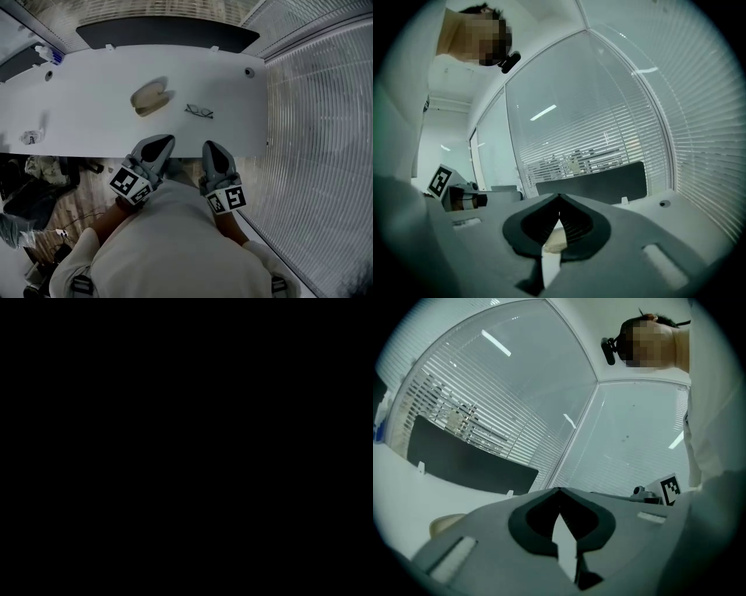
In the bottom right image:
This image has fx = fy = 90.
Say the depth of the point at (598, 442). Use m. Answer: About 0.718 meters.
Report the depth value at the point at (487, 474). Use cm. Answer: About 38.9 centimeters.
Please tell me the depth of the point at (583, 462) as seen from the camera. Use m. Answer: About 0.726 meters.
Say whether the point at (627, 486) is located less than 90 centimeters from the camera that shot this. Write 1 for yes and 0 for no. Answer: 1
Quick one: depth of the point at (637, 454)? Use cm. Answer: About 50.2 centimeters.
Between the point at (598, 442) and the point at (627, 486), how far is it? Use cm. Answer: About 40.8 centimeters.
